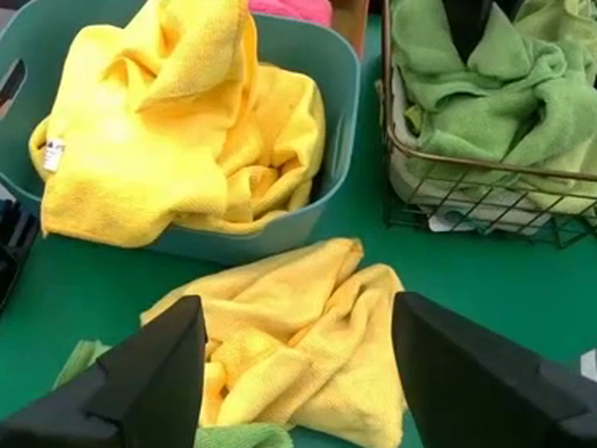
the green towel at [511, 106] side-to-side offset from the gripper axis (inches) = right: 7.0
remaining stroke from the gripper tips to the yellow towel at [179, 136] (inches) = 9.7
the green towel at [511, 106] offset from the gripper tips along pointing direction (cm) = 28.1
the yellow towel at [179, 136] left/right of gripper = left
